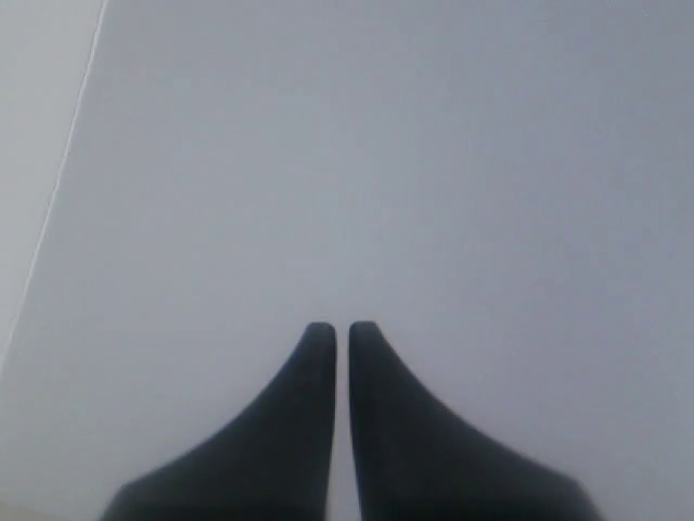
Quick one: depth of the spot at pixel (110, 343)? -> 26.7 inches
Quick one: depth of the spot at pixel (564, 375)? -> 25.5 inches
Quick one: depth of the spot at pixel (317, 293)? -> 26.2 inches
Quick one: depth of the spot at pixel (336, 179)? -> 26.2 inches
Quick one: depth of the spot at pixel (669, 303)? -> 25.3 inches
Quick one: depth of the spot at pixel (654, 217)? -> 25.4 inches
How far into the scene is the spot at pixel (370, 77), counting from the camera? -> 26.2 inches
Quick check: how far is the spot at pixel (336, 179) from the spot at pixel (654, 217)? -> 15.1 inches
